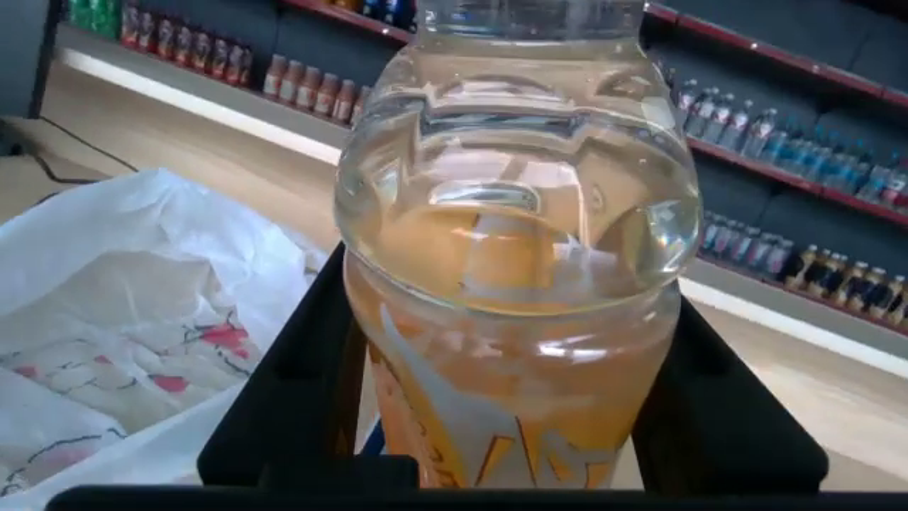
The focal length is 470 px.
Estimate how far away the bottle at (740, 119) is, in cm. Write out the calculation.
Physical span ≈ 18.3 cm
Edge pixels: (727, 148), (750, 101)
Apparent span = √((750 − 727)² + (148 − 101)²) = 52 px
Depth = focal length × physical span / apparent span = 470 × 18.3 / 52 = 165.4 cm
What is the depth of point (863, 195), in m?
1.688
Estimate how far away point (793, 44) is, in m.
1.605
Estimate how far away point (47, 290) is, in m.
0.399
